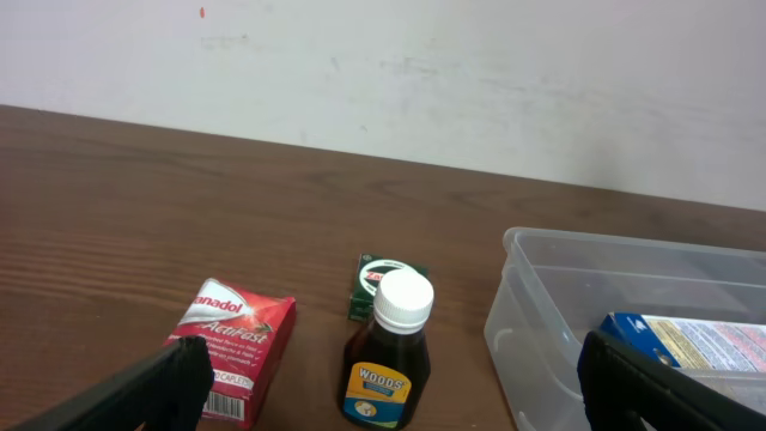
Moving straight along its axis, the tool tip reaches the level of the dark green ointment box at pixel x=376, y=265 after 22 cm.
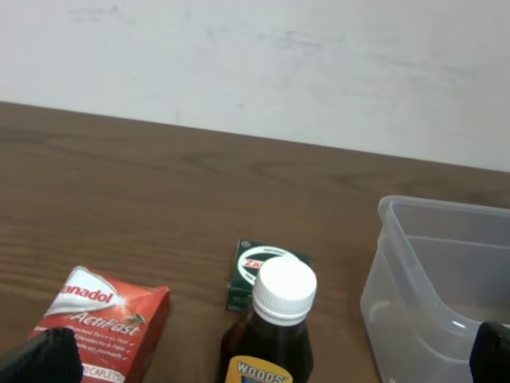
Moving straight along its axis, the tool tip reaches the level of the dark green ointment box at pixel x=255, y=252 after 22 cm.
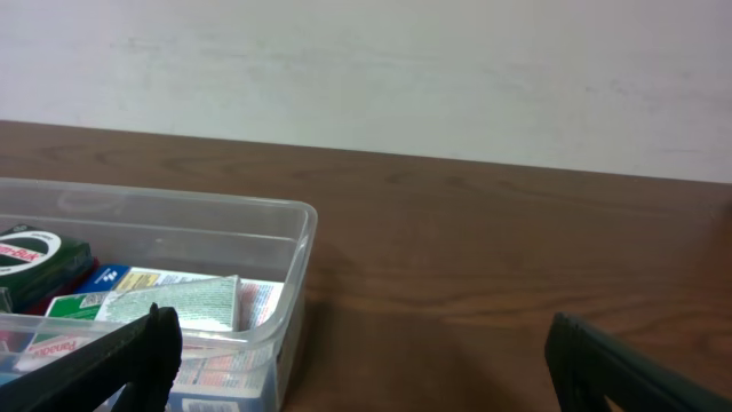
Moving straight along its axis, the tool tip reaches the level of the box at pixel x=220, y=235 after 19 cm.
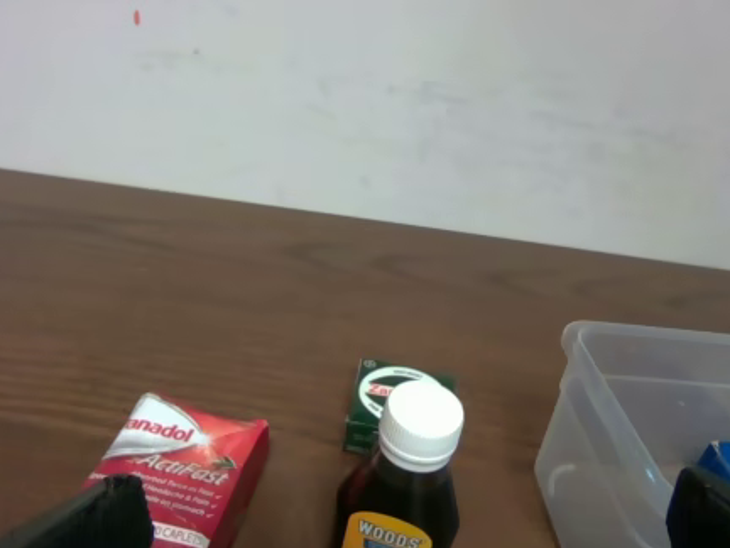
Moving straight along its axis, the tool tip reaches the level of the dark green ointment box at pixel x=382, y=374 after 22 cm.
